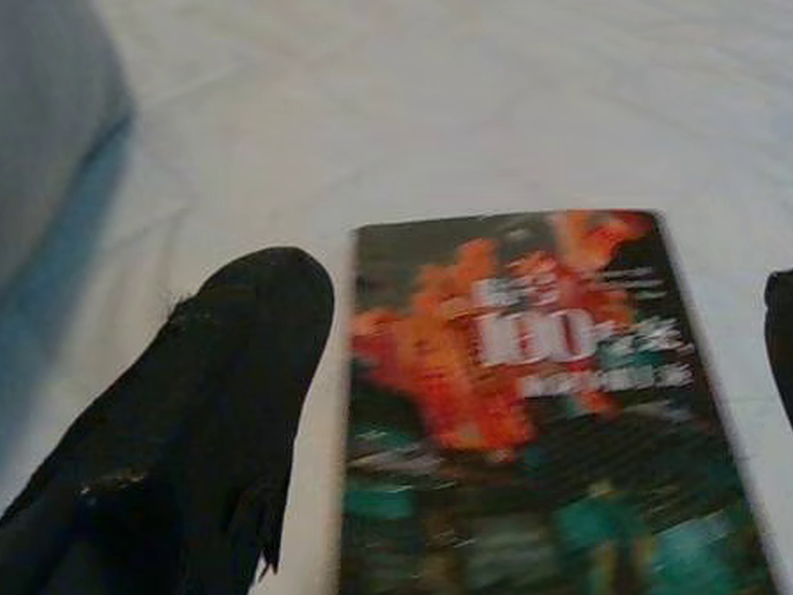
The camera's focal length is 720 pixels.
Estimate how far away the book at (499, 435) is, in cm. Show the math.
Real size ≈ 13.4 cm
Endpoints: (347, 435), (725, 435)
Size in the image = 725 - 347 = 378 px
Depth = focal length * real size / size in the image = 720 * 13.4 / 378 = 25.5 cm
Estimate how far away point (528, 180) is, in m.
0.352
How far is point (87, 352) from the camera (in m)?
0.260
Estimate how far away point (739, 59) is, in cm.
45.3
